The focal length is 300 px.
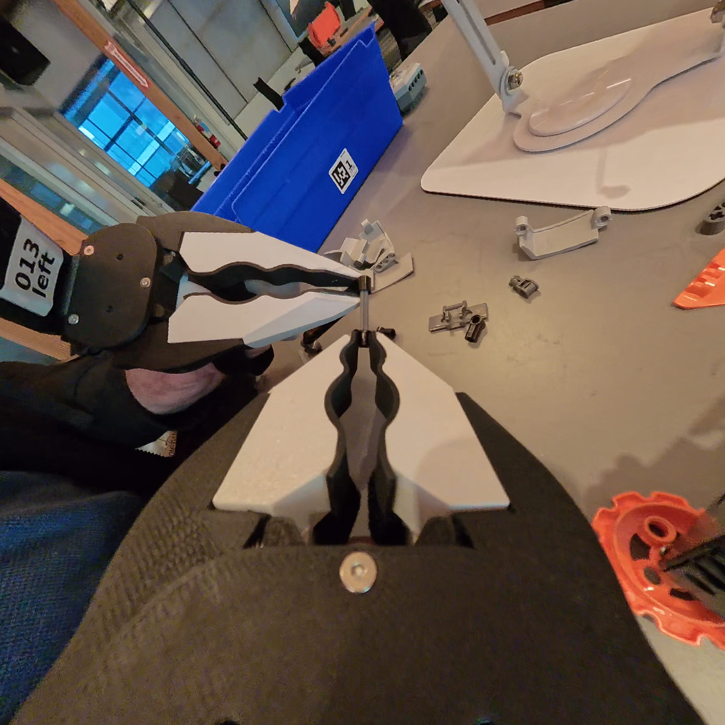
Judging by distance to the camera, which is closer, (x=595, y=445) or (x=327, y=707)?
(x=327, y=707)

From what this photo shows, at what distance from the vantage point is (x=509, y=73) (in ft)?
0.851

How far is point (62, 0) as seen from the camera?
9.070 ft

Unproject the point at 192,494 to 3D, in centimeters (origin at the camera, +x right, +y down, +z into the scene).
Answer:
(-3.6, 2.8, 6.5)

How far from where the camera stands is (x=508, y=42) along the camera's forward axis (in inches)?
13.97

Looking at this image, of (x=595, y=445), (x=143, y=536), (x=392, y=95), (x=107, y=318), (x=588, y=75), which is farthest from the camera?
(x=392, y=95)

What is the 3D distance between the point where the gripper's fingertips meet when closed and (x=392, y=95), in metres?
0.403

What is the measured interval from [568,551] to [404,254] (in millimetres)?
251

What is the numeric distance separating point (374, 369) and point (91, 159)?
602.7 centimetres

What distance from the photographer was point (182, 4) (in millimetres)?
4346

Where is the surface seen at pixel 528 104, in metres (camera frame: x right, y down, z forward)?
(0.142, -0.221, 0.260)

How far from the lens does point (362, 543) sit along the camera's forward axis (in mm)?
164

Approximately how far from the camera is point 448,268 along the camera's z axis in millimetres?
230

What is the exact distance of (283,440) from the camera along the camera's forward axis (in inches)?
3.05

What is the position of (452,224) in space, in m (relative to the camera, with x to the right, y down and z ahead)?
(0.075, -0.114, 0.253)

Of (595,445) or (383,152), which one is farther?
(383,152)

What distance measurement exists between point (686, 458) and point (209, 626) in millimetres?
155

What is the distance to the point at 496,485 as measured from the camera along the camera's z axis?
6.8 cm

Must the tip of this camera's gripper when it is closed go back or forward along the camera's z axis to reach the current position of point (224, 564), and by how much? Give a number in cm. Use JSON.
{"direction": "back", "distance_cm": 10.2}

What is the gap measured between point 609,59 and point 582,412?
0.947 ft

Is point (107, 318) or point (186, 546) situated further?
point (107, 318)

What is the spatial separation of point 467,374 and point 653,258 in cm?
10.5

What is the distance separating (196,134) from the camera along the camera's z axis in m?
3.746

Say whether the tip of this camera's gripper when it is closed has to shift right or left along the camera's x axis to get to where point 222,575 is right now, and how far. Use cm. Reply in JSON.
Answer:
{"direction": "left", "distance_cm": 2.3}

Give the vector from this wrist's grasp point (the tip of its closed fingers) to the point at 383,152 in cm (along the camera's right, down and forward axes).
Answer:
(2.8, -26.5, 25.4)

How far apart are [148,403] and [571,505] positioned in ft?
0.826

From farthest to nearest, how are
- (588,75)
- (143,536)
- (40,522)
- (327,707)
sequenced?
(588,75) > (40,522) > (143,536) > (327,707)
